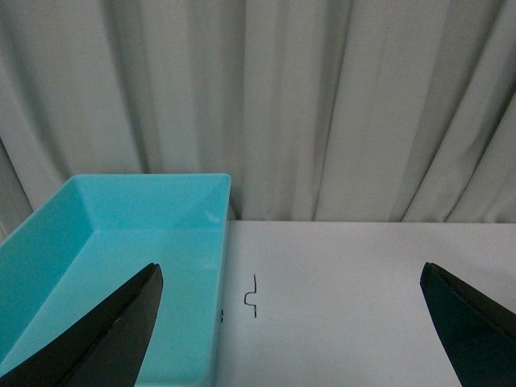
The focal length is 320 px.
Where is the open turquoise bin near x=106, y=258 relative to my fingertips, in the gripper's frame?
left: 23.3 cm / down: 24.5 cm / forward: 28.9 cm
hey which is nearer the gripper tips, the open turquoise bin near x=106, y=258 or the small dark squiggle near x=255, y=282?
the small dark squiggle
